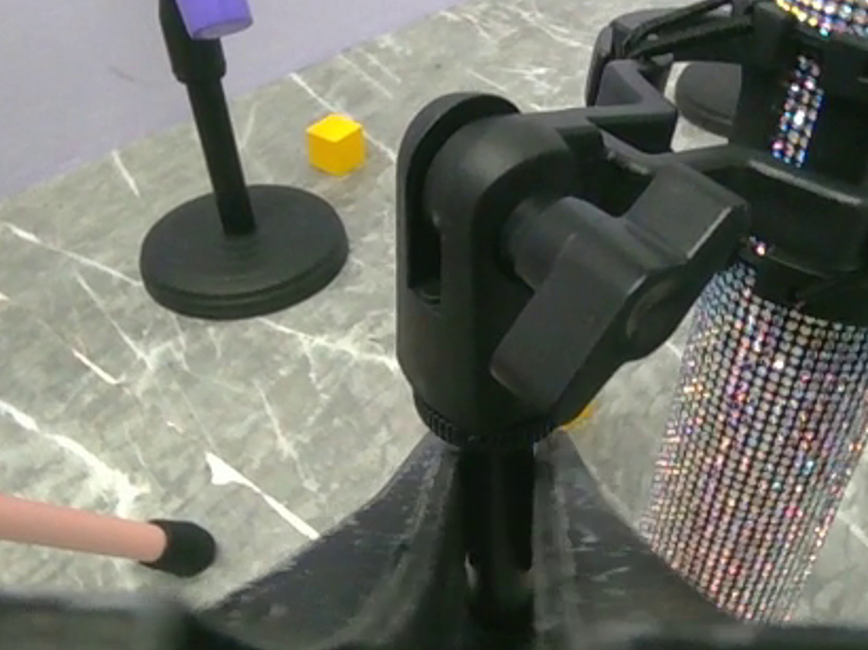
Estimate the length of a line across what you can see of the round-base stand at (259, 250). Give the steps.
Real span ≈ 10.6 cm
Endpoints: (140, 271), (345, 236)
Span in pixels = √((345 − 140)² + (271 − 236)²) = 208 px
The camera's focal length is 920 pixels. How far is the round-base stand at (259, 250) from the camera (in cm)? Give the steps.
Distance = focal length × real span / span in pixels = 920 × 10.6 / 208 = 46.9 cm
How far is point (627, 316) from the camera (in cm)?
8.6
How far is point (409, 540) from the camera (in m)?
0.10
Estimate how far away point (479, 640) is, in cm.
12.9
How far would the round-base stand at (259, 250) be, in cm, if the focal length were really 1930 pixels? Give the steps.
Distance = focal length × real span / span in pixels = 1930 × 10.6 / 208 = 98.4 cm
